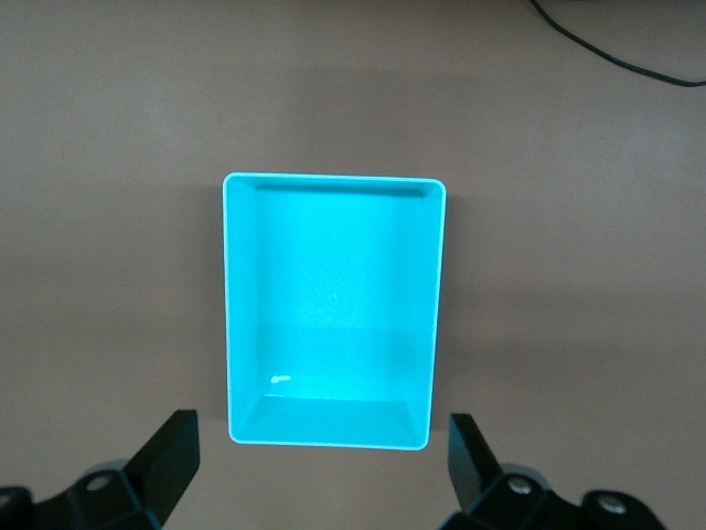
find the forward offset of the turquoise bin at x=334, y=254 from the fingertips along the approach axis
I'd say 41.3cm.

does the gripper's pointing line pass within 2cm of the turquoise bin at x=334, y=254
No

